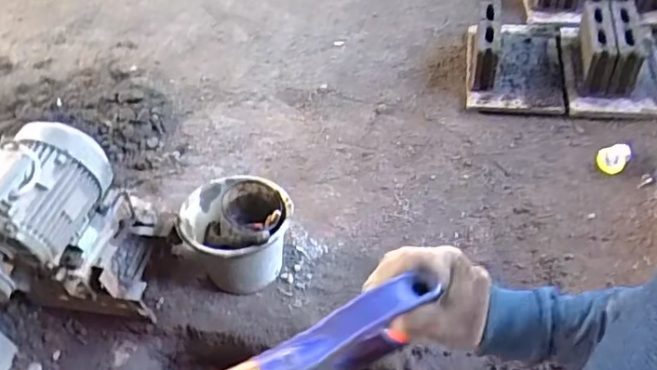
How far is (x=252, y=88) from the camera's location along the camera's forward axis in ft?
6.02

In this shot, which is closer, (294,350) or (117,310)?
(294,350)

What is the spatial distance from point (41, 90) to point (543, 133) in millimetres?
1613

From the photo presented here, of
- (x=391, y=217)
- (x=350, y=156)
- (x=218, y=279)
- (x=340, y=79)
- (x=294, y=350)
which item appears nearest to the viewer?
(x=294, y=350)

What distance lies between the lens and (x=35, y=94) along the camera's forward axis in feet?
6.10

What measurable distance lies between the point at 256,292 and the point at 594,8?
4.159 ft

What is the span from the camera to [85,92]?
183.0 cm

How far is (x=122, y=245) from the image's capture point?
1.35 metres

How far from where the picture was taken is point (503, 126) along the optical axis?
162.1cm

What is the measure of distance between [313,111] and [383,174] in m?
0.34

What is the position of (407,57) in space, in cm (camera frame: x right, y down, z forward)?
(25.9, -42.2, 183.4)

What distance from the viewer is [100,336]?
134.2 centimetres

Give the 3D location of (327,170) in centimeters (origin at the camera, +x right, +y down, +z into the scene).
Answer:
(-0.4, -4.2, 160.2)

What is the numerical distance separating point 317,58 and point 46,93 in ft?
2.99

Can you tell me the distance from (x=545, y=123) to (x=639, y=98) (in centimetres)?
26.0

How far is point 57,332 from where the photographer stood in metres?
1.35

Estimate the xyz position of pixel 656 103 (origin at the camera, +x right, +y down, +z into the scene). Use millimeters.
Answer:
(924, -229, 1567)

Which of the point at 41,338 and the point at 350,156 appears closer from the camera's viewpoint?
the point at 41,338

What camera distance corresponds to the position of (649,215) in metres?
1.37

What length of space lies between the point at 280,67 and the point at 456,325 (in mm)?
1504

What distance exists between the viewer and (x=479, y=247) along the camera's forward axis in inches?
54.56

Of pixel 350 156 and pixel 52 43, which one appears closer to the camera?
pixel 350 156

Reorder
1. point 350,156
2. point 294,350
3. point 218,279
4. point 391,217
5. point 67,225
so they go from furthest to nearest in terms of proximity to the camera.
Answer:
point 350,156
point 391,217
point 218,279
point 67,225
point 294,350
